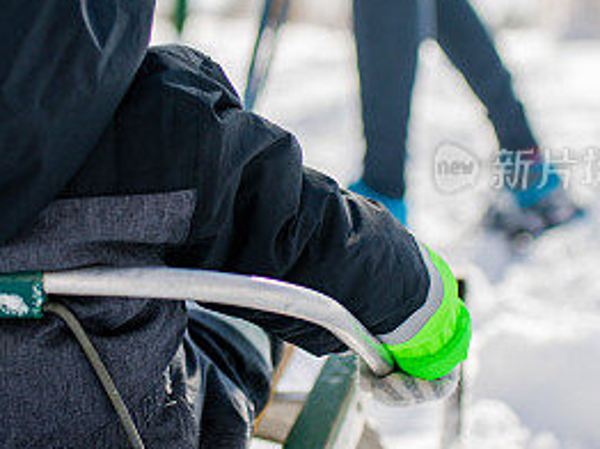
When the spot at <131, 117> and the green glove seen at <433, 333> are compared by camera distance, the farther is the green glove seen at <433, 333>.
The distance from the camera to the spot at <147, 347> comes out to 976 mm.
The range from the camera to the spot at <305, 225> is 998 mm.
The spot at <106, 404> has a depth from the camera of 974 mm.
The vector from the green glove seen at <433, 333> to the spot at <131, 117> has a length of 341 mm.
